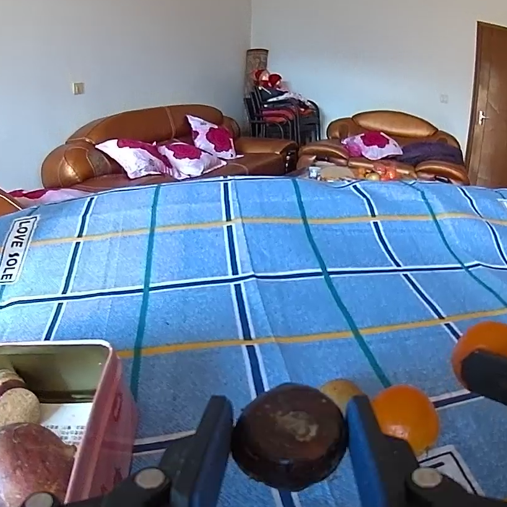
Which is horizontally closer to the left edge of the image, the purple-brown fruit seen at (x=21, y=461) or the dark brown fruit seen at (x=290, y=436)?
The purple-brown fruit.
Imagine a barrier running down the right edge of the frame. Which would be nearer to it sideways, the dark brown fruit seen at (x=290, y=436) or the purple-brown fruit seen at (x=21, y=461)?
The dark brown fruit.
